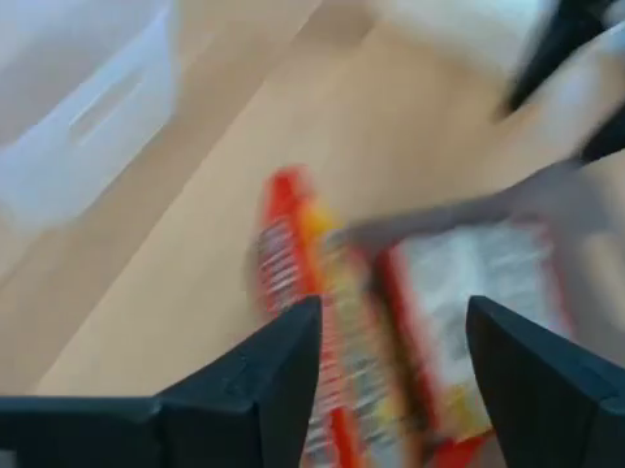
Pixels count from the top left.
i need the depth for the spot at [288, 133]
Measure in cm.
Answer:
Maybe 30.3 cm.
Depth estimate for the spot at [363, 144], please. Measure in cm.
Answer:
The depth is 30.8 cm.
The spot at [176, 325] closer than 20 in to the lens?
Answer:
yep
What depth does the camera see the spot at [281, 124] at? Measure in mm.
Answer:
Depth: 305 mm.
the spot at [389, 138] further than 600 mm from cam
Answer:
nope
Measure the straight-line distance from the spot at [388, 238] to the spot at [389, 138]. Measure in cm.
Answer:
8.4 cm or so.
